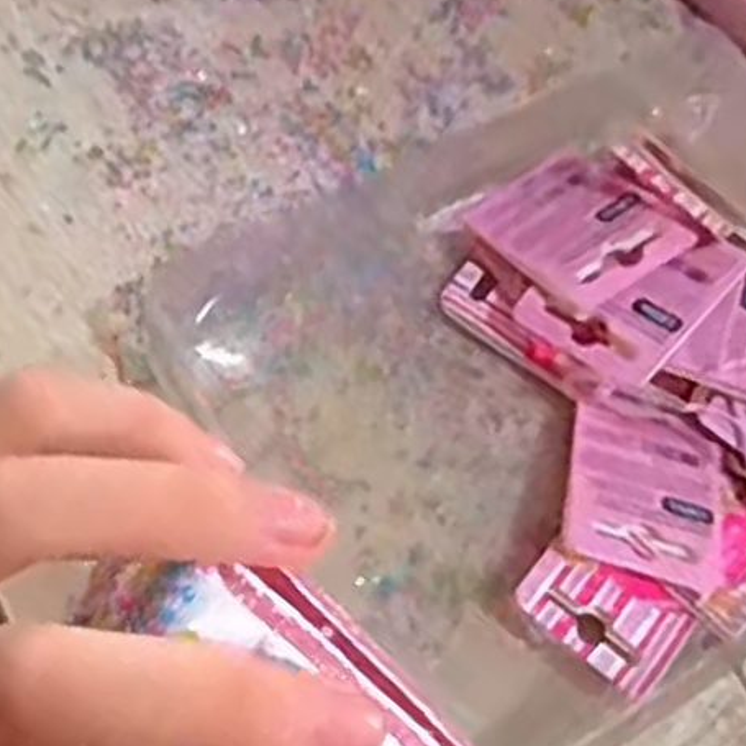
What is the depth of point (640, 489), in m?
0.327
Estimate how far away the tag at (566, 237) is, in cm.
34.6
